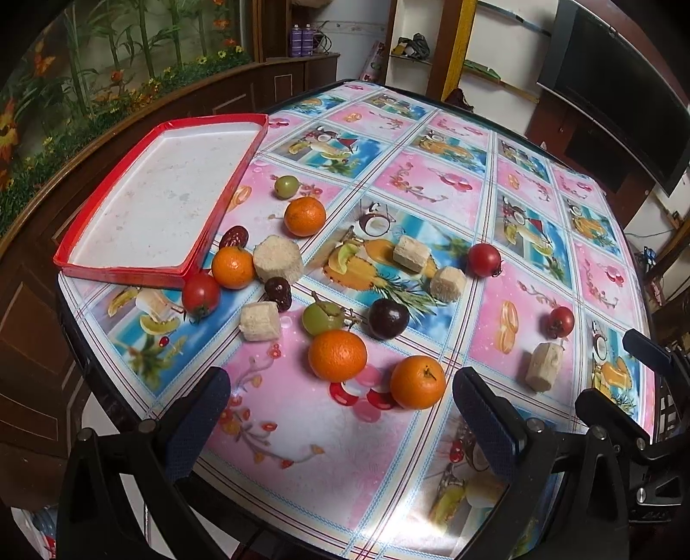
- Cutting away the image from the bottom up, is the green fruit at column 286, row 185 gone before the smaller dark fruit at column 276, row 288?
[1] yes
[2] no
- 2
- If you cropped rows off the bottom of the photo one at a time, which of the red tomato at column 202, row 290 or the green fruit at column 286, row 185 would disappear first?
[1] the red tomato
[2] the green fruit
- 1
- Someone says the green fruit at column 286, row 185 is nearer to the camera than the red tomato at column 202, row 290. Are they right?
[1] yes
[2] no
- 2
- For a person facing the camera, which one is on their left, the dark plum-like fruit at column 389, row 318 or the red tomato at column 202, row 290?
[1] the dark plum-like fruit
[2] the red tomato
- 1
